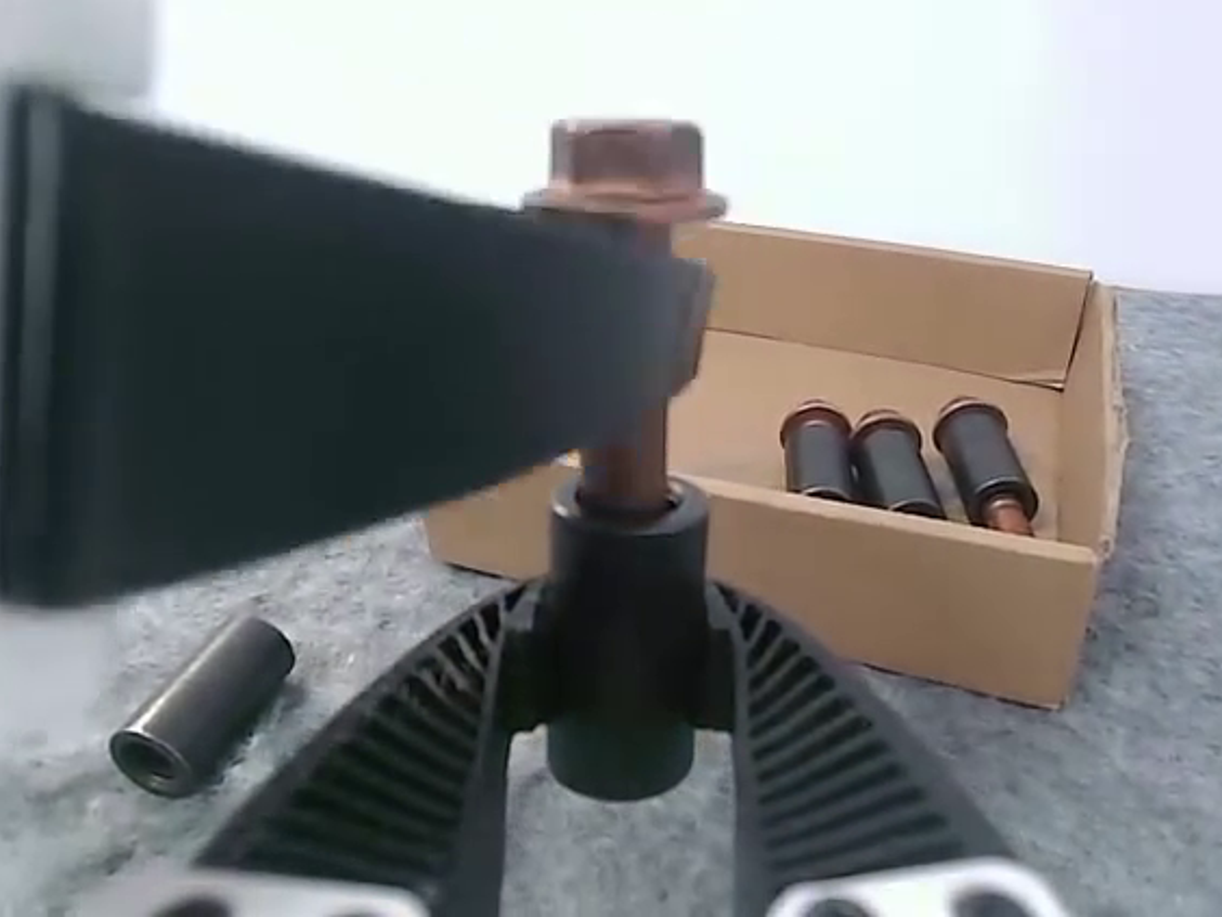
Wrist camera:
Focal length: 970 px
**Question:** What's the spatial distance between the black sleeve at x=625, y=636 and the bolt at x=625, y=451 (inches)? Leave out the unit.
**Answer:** 0.8

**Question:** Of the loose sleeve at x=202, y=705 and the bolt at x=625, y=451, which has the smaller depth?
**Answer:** bolt

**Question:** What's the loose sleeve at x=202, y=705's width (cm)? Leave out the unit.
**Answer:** 1.9

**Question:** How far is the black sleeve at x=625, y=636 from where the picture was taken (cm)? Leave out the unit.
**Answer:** 11.2

